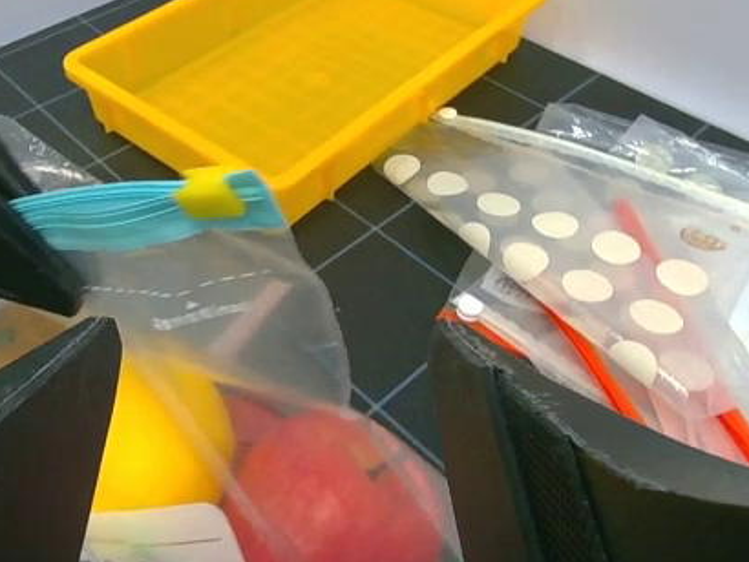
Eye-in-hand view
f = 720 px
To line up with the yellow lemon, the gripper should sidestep left.
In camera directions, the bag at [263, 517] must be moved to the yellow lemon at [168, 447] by 31mm left, 22mm up and 2mm forward.
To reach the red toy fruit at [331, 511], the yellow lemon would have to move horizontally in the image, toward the right.
